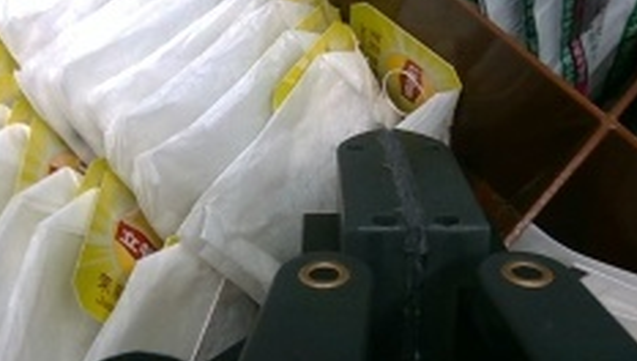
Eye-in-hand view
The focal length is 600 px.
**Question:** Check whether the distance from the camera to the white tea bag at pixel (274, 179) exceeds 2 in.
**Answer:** Yes

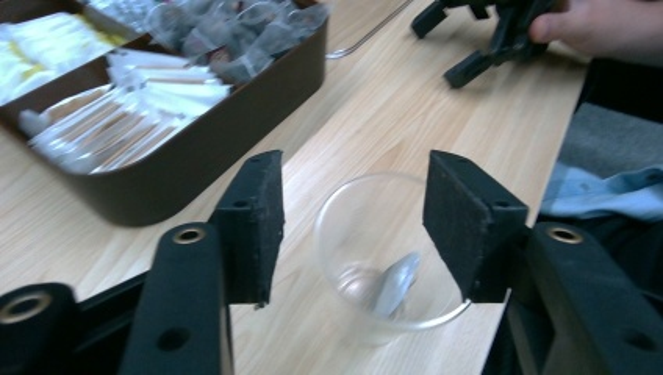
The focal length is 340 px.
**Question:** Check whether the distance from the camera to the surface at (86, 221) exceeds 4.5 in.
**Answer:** Yes

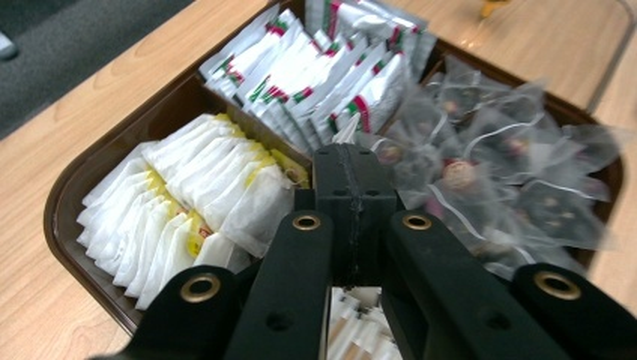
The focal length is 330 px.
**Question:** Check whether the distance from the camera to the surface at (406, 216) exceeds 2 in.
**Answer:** Yes

